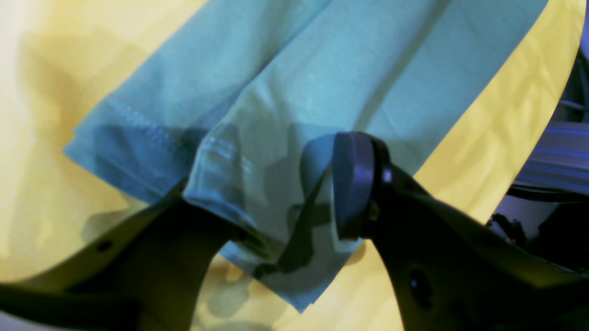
Of pixel (547, 67) and pixel (185, 103), the more remote from the camera is pixel (547, 67).
Pixel (440, 195) and pixel (228, 59) are 17.1 cm apart.
Measured from the camera, pixel (470, 18) is 16.8 cm away.
In this photo, of pixel (440, 195) and pixel (55, 21), the one closer to the camera is pixel (55, 21).
The distance between the lens and pixel (228, 59) is 11.6 cm.
